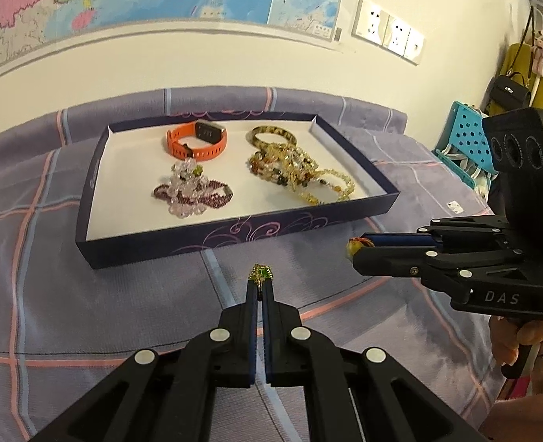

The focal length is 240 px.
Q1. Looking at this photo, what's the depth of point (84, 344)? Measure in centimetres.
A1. 10.1 centimetres

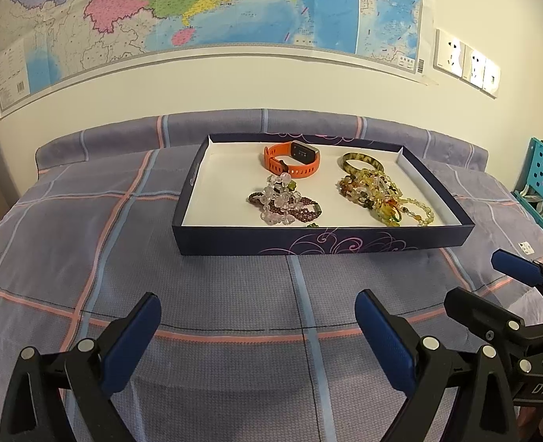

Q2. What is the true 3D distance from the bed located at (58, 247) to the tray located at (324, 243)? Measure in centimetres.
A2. 25.3 centimetres

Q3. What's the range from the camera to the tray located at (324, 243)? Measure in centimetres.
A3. 18.7 centimetres

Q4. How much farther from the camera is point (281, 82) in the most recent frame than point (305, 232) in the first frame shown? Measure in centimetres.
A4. 13.5 centimetres

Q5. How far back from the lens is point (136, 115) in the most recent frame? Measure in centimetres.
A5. 34.2 centimetres

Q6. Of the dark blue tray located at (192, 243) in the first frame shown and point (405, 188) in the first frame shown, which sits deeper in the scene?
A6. point (405, 188) in the first frame shown

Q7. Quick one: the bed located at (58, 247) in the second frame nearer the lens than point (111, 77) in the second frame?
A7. yes

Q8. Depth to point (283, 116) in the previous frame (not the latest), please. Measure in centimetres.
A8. 32.2 centimetres

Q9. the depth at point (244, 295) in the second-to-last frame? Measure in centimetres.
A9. 15.7 centimetres

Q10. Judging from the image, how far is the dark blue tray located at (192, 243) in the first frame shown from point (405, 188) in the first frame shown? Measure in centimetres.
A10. 29.4 centimetres

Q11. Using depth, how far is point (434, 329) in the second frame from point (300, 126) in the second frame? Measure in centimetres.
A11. 33.7 centimetres

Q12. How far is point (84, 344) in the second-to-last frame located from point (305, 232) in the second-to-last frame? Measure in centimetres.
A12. 19.2 centimetres

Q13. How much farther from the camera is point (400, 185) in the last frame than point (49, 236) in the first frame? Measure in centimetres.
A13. 14.8 centimetres

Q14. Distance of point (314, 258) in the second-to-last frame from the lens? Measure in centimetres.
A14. 19.1 centimetres

